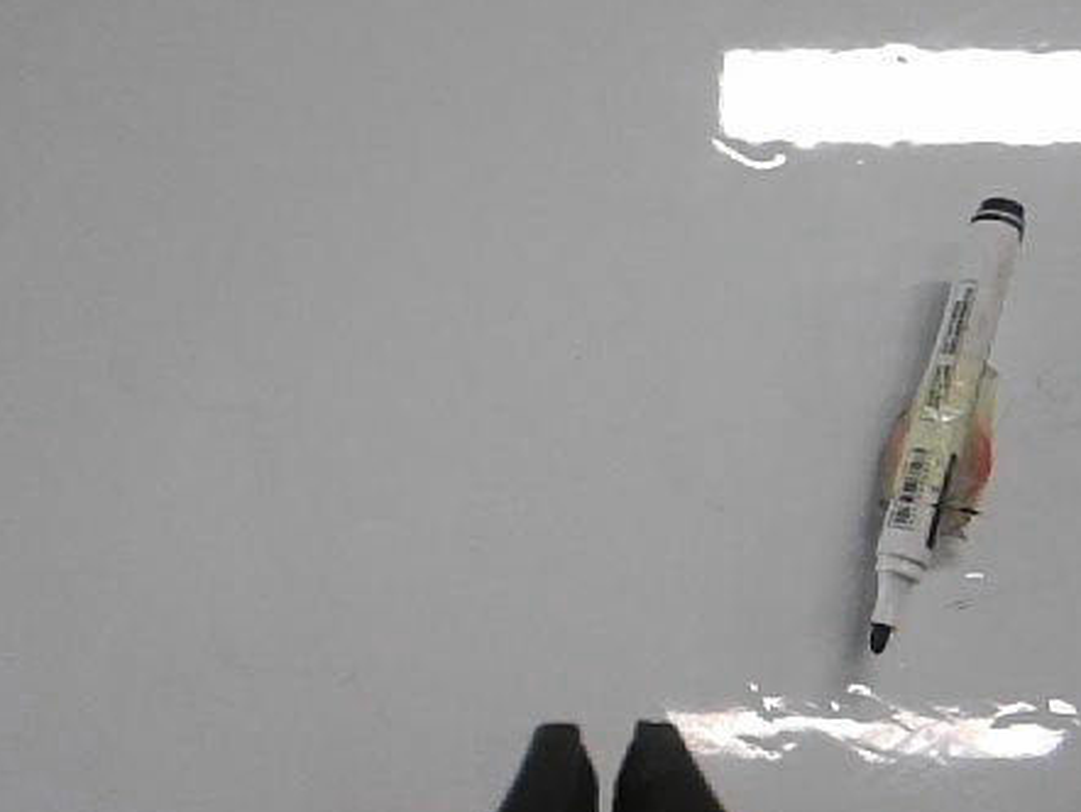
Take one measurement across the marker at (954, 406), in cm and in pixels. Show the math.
Physical size ≈ 12.6 cm
Edge pixels: (897, 624), (1009, 201)
Size in pixels = √((1009 − 897)² + (624 − 201)²) = 438 px
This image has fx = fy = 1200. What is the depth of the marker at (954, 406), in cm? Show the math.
Distance from the camera = focal length × physical size ÷ size in pixels = 1200 × 12.6 ÷ 438 = 34.5 cm
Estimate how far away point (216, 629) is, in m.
0.34
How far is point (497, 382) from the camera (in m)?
0.36
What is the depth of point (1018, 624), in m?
0.34
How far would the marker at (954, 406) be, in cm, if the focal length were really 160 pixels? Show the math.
Distance from the camera = focal length × physical size ÷ size in pixels = 160 × 12.6 ÷ 438 = 4.6 cm
